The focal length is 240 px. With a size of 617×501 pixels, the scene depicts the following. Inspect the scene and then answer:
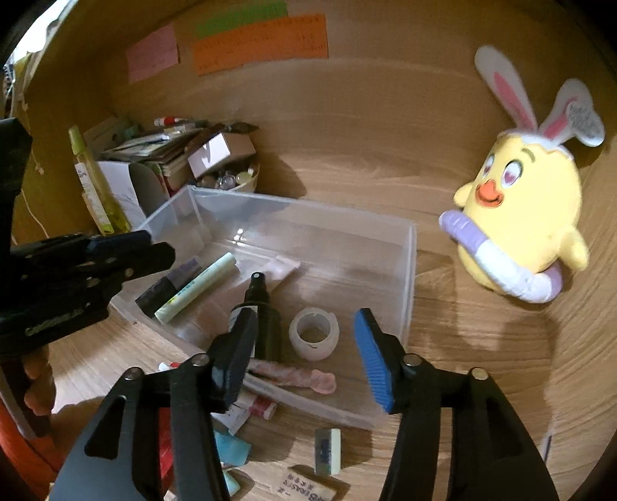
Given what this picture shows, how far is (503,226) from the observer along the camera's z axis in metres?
0.153

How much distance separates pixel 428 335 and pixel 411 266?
3.30 inches

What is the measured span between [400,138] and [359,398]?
292 millimetres

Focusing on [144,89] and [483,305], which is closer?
[483,305]

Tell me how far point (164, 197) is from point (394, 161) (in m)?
0.335

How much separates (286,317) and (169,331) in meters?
0.121

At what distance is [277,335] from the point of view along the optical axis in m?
0.171

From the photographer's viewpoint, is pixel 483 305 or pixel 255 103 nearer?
pixel 483 305

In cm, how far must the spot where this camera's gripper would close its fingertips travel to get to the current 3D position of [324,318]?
5.6

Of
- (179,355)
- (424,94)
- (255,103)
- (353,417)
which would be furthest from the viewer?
(255,103)

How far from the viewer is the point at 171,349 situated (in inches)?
7.52

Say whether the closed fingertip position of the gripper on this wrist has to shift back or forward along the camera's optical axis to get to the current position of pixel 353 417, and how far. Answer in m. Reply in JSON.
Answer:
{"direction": "back", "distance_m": 0.040}

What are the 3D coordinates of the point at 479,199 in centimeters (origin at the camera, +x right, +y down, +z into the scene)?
(17.5, -5.6, 18.6)

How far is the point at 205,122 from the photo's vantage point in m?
0.319

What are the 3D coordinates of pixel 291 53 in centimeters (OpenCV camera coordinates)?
(-1.6, -25.5, 21.9)

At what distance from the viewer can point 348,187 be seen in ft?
1.101

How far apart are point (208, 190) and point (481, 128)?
0.345m

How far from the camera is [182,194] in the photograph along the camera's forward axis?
9.77 inches

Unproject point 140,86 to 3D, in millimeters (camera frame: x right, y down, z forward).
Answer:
(-309, -320, 282)

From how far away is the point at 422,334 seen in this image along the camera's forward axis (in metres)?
0.190

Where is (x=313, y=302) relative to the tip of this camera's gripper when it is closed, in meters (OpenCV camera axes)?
(0.008, 0.008, 0.096)

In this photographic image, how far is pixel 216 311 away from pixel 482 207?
0.272 meters

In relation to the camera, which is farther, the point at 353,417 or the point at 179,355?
the point at 179,355

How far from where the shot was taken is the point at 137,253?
0.371 ft

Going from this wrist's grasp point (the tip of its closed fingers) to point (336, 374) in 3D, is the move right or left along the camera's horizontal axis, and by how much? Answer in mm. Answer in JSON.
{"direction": "right", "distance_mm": 24}

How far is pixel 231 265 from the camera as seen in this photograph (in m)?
0.250

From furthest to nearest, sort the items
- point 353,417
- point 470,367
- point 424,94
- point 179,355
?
point 424,94 → point 179,355 → point 470,367 → point 353,417
